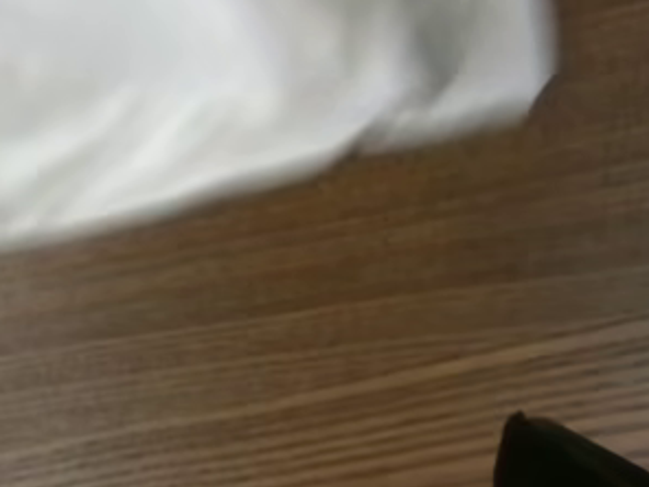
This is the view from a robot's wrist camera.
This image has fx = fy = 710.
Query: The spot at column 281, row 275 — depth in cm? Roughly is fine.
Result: 23
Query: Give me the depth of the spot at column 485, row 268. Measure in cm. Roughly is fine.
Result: 23
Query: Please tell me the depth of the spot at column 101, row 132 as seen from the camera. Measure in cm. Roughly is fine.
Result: 22
